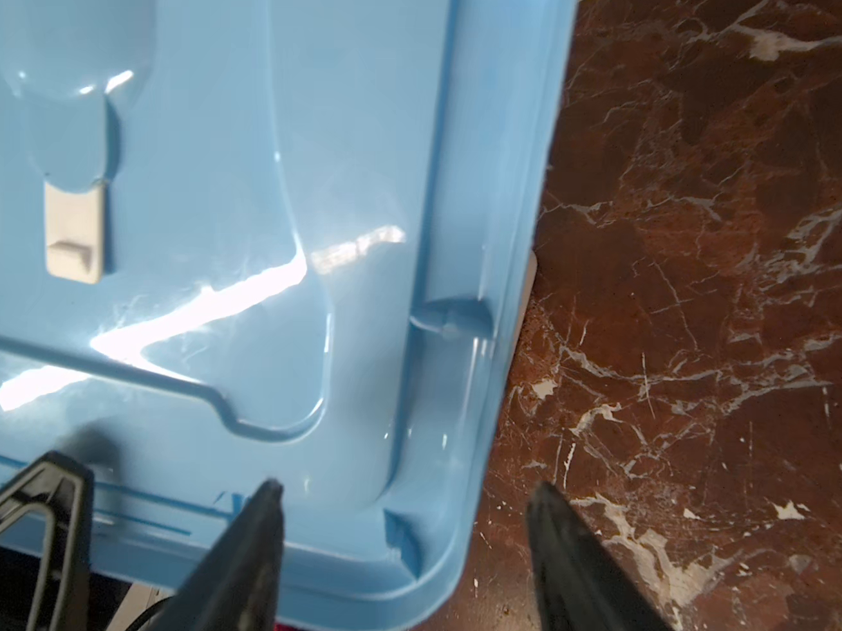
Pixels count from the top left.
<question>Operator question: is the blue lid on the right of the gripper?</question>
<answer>no</answer>
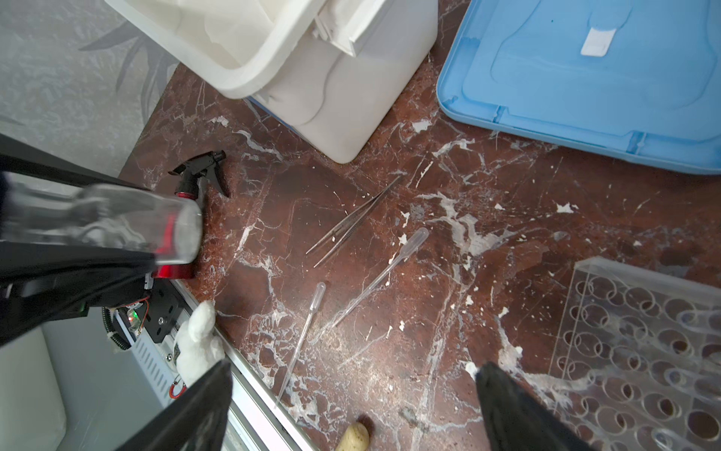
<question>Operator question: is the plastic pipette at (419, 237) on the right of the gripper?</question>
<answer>yes</answer>
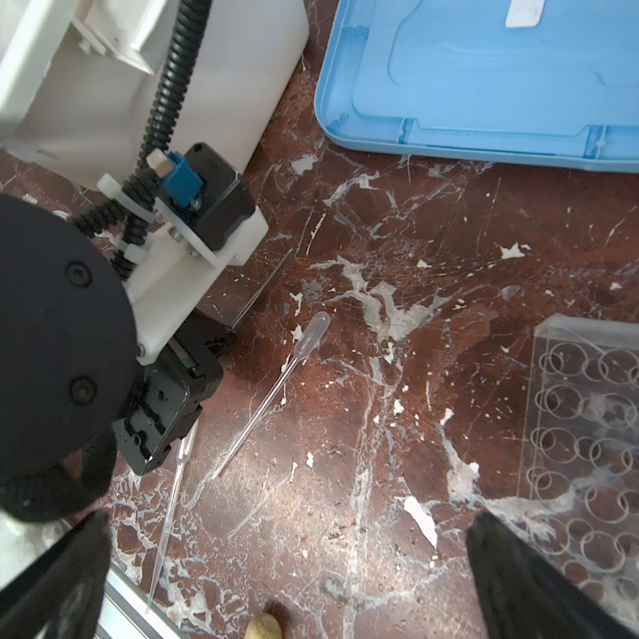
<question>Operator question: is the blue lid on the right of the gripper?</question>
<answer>yes</answer>
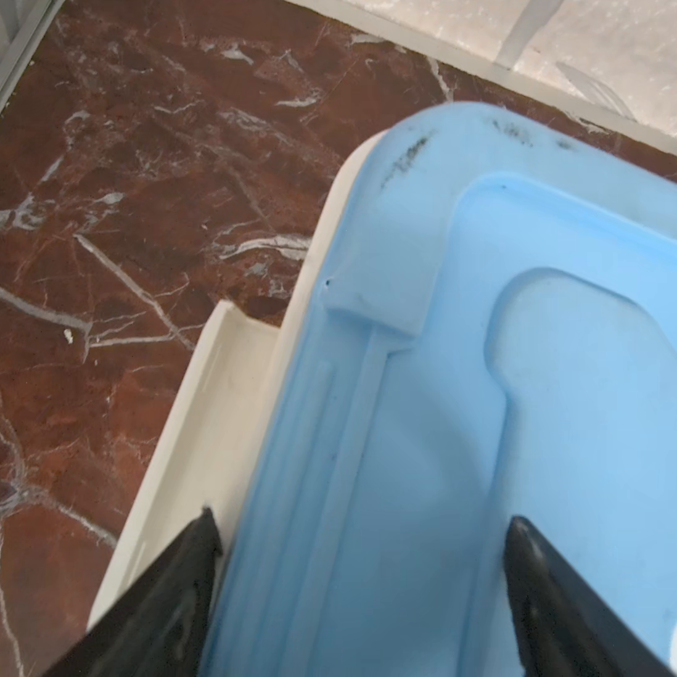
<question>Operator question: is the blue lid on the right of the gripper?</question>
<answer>yes</answer>
